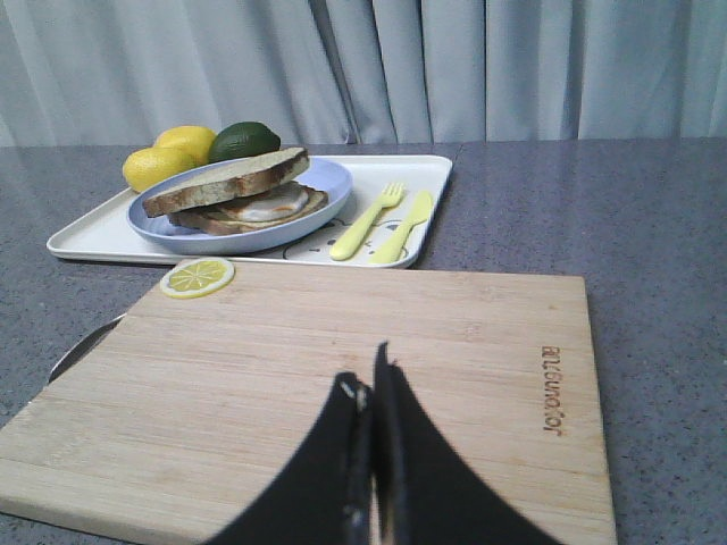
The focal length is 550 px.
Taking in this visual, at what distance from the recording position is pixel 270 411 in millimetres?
309

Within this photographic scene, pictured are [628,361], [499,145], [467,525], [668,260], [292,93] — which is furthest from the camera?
[292,93]

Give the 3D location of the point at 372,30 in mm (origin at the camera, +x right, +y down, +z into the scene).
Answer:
(5, -280, 677)

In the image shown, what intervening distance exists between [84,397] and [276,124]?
522mm

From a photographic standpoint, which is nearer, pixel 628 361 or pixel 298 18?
pixel 628 361

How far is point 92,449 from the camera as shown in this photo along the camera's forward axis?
30.3 centimetres

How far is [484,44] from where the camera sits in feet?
2.128

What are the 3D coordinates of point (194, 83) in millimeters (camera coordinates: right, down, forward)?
(-248, -254, 803)

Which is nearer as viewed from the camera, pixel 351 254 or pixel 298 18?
pixel 351 254

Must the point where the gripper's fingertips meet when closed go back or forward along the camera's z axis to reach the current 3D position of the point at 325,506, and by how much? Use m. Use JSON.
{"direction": "back", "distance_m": 0.048}

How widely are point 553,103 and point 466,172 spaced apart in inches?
5.51

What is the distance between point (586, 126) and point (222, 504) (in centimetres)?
59.3

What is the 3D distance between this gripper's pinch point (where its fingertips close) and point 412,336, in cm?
23.6

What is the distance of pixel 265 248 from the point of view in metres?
0.494

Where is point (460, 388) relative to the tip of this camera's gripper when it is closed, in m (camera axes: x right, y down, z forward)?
(0.050, 0.039, 0.188)

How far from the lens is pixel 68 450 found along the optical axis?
0.999 feet

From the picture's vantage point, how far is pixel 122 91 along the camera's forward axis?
85.2 centimetres

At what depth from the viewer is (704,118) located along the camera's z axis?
2.072 ft

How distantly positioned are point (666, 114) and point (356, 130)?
14.86 inches

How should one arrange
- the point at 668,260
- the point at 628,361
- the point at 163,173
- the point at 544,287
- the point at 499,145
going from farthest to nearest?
the point at 499,145, the point at 163,173, the point at 668,260, the point at 544,287, the point at 628,361

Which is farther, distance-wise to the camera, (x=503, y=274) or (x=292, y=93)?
(x=292, y=93)

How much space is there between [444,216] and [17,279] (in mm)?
419

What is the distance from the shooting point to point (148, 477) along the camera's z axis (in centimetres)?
28.0

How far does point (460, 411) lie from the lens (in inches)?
11.48

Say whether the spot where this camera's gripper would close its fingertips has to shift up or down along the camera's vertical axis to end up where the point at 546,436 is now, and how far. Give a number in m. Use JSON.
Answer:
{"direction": "down", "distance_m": 0.053}

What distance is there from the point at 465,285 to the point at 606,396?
119mm

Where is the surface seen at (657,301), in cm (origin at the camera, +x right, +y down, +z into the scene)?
(19.7, 2.8, 38.2)
